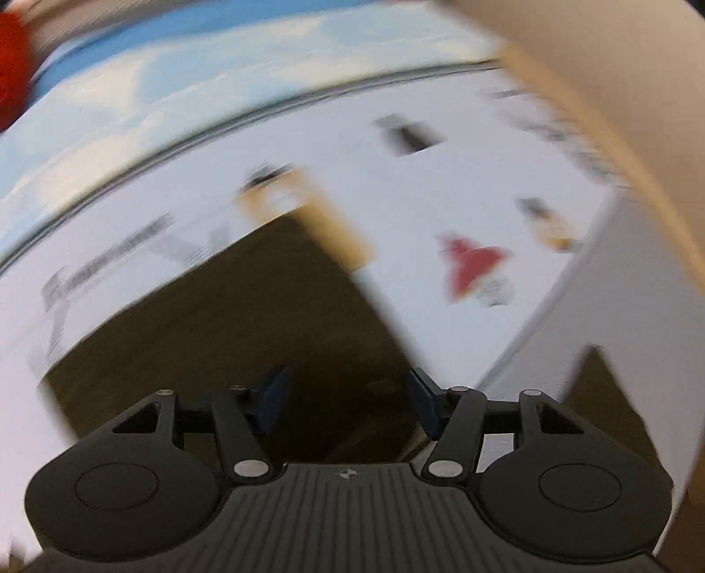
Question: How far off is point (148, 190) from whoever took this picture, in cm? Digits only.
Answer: 24.0

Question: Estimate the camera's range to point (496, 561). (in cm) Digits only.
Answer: 3.3

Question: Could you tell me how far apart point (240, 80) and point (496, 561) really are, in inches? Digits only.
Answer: 17.3

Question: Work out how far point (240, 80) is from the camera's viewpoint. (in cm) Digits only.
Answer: 32.1

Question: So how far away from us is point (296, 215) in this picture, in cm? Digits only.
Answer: 25.2

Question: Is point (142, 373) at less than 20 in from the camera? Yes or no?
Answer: yes

